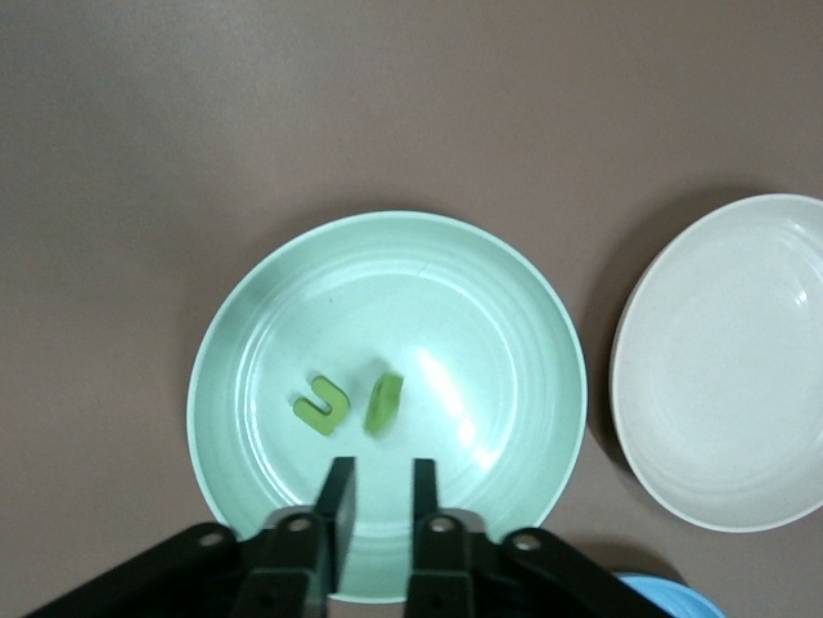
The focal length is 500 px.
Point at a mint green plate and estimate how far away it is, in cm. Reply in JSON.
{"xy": [413, 295], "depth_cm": 25.6}
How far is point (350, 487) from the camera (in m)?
0.15
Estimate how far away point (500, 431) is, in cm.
27.8
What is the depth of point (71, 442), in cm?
24.1
